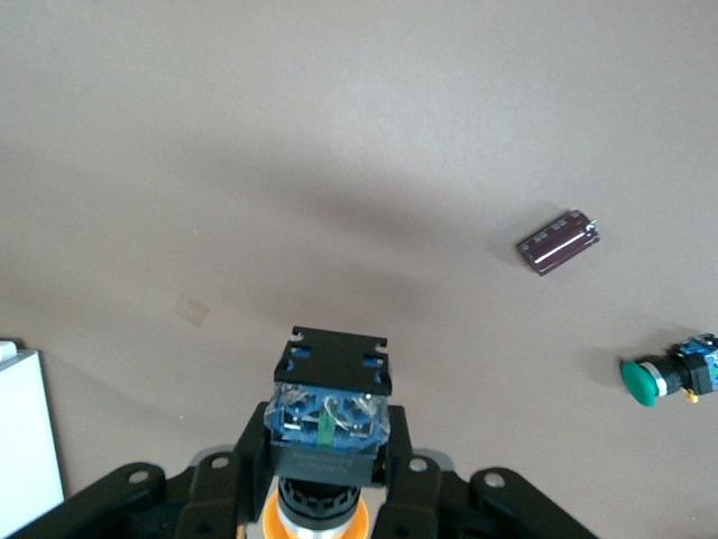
<question>Any idea how far the surface at <131, 218> is from the surface at <450, 80>?</question>
<answer>About 11.4 inches</answer>
<question>What's the distance from my viewpoint to the surface at <450, 80>?</question>
<answer>About 12.9 inches</answer>
<question>depth from camera for the surface at <284, 120></question>
<answer>About 13.6 inches</answer>
<question>Estimate the distance from the camera to the surface at <378, 92>.</question>
<answer>About 13.2 inches</answer>
<question>Estimate how far from the lens the surface at <102, 343> is.</question>
<answer>About 16.2 inches</answer>
<question>What distance separates the surface at <131, 218> from the camera?</question>
<answer>About 14.9 inches</answer>
<question>In this picture, how far from the camera is the surface at <204, 213>?</question>
<answer>About 14.6 inches</answer>
